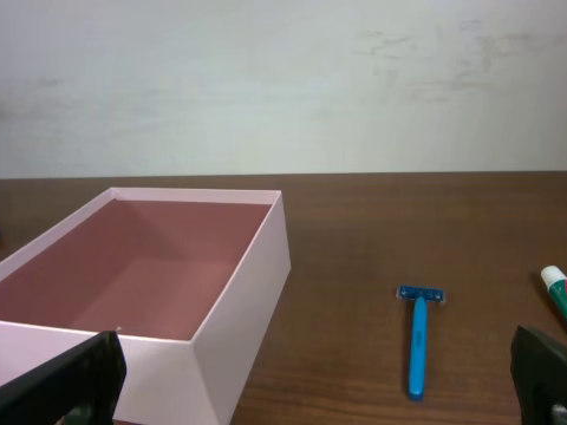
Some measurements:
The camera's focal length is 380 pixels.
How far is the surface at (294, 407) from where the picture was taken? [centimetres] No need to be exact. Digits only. 27
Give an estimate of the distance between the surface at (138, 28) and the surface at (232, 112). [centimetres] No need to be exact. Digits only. 18
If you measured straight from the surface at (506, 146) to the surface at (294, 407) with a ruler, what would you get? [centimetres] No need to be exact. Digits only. 49
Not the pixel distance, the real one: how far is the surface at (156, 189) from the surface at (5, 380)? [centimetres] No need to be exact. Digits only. 21
